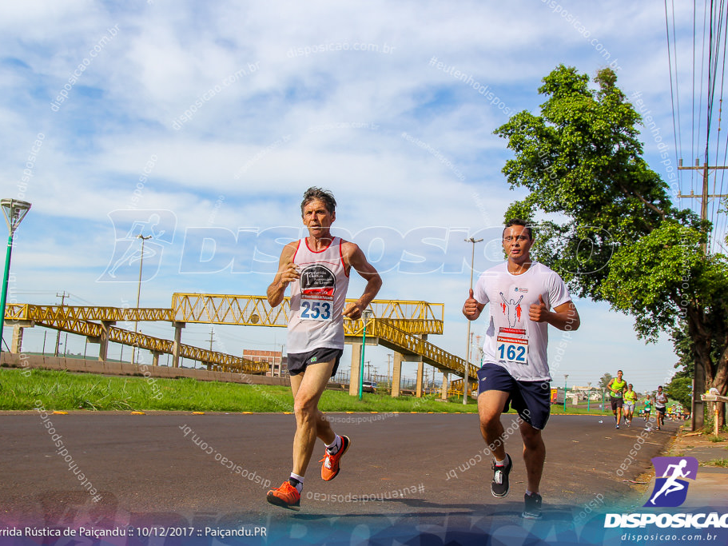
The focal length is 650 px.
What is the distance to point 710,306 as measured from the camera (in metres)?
19.1

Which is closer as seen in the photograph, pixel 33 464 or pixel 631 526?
pixel 631 526

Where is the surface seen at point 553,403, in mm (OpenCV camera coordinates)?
(14523, 9999, 50593)

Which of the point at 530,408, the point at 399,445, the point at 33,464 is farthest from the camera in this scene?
the point at 399,445

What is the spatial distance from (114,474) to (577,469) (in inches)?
230

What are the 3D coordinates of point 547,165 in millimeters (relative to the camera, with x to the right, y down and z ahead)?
(5680, -3311, 20385)

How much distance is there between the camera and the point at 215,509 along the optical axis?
14.9 ft

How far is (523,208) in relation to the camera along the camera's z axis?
2051cm

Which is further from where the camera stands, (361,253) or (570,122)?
(570,122)

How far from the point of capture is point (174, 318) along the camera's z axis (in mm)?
46206

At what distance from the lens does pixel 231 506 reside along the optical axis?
468 cm

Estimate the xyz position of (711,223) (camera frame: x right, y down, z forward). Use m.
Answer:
(10.36, -1.48, 19.76)

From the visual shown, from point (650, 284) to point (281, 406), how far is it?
1049cm

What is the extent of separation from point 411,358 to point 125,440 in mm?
32617

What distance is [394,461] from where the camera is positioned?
807cm

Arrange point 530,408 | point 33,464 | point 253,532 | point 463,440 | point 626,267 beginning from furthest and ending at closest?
1. point 626,267
2. point 463,440
3. point 33,464
4. point 530,408
5. point 253,532

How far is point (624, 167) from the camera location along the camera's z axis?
65.3 feet

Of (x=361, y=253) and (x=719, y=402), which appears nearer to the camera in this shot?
(x=361, y=253)

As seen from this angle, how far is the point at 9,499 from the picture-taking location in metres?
4.43

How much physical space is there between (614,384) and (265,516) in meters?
18.8

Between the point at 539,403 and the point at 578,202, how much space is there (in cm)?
1619

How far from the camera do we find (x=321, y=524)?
13.8 feet

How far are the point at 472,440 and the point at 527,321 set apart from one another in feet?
25.3
